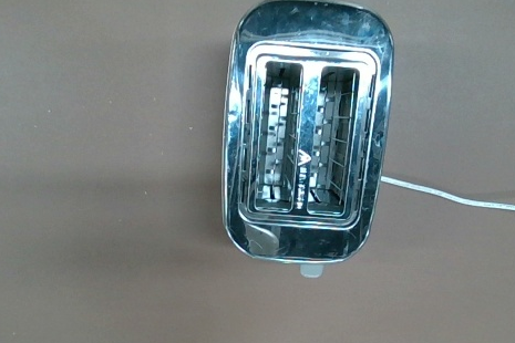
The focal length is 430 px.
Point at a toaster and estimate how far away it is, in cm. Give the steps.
Location: (308, 133)
Edge pixels: (291, 261), (318, 0)
Size in the image = sqrt((318 - 291)^2 + (261 - 0)^2) = 262 px
Actual size: about 24.3 cm
Depth = focal length * actual size / size in the image = 430 * 24.3 / 262 = 39.9 cm
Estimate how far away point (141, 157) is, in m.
0.588
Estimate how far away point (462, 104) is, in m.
0.573
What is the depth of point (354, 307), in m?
0.643
